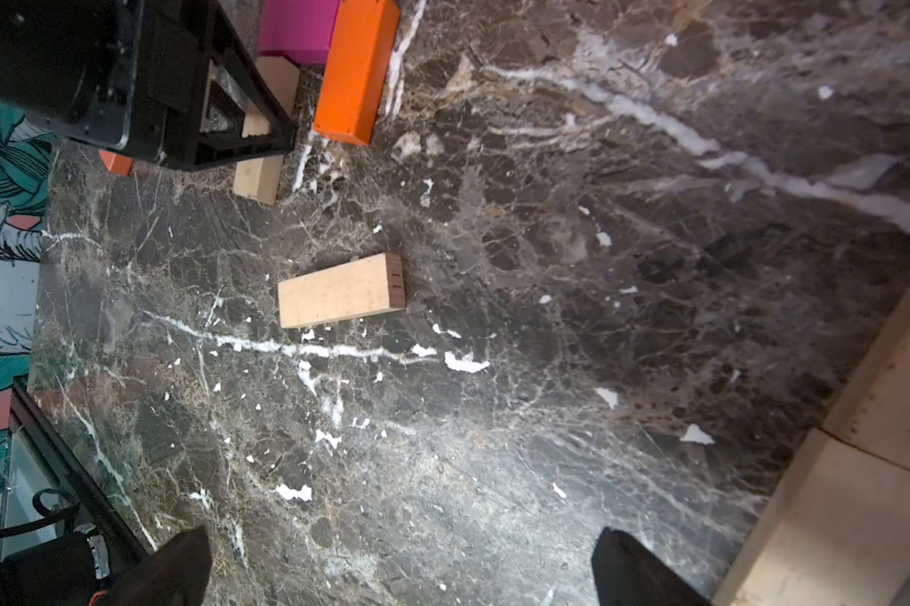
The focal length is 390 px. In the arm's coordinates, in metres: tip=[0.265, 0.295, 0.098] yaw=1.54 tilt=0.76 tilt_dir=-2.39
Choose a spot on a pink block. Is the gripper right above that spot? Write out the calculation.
Pink block: pixel (299, 15)
Spot straight below the gripper: (511, 462)
Offset right in the image ≈ -0.107 m
Offset up in the image ≈ 0.212 m
Image right, in the arm's axes = (cos(yaw), sin(yaw)) = (cos(1.54), sin(1.54)) = (0.031, 1.000)
Image up, in the arm's axes = (-sin(yaw), cos(yaw)) = (-1.000, 0.031)
Move = offset right × image right + offset up × image up = -0.107 × (0.031, 1.000) + 0.212 × (-1.000, 0.031) = (-0.215, -0.100) m
Target = tip + move = (0.265, 0.295) + (-0.215, -0.100) = (0.050, 0.195) m
Distance to move = √((-0.215)² + (-0.100)²) = 0.237 m
Lined up (within 0.02 m)? 0.237 ≥ 0.02, so no
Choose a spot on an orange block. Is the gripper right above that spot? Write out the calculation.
Orange block: pixel (365, 27)
Spot straight below the gripper: (511, 462)
Offset right in the image ≈ -0.062 m
Offset up in the image ≈ 0.187 m
Image right, in the arm's axes = (cos(yaw), sin(yaw)) = (cos(1.54), sin(1.54)) = (0.031, 1.000)
Image up, in the arm's axes = (-sin(yaw), cos(yaw)) = (-1.000, 0.031)
Move = offset right × image right + offset up × image up = -0.062 × (0.031, 1.000) + 0.187 × (-1.000, 0.031) = (-0.189, -0.056) m
Target = tip + move = (0.265, 0.295) + (-0.189, -0.056) = (0.076, 0.239) m
Distance to move = √((-0.189)² + (-0.056)²) = 0.197 m
Lined up (within 0.02 m)? 0.197 ≥ 0.02, so no
